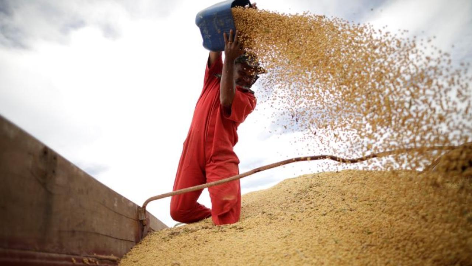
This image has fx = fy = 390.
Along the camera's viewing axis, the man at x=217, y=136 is 300.6 centimeters out.
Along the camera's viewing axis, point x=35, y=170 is 176.1 centimeters out.
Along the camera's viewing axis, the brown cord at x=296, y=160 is 238.6 centimeters out.
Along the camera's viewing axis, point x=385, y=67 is 206.6 centimeters out.
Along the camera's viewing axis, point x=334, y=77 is 224.1 centimeters out.
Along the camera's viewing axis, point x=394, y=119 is 200.4 centimeters out.
